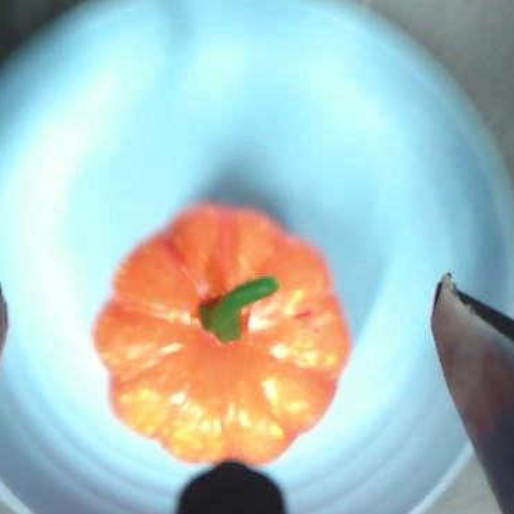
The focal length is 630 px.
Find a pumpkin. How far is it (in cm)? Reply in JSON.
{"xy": [224, 336], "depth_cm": 17.9}
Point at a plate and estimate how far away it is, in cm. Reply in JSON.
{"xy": [227, 87], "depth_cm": 24.0}
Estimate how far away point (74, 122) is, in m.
0.237
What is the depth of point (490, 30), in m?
0.243
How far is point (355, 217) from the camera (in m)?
0.236
